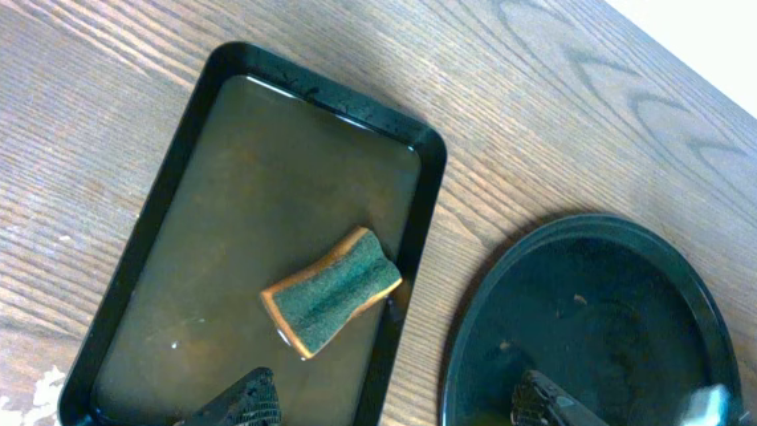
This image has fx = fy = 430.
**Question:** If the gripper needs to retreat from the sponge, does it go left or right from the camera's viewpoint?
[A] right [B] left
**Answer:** [A]

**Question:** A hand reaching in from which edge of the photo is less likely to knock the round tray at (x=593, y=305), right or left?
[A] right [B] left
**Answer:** [B]

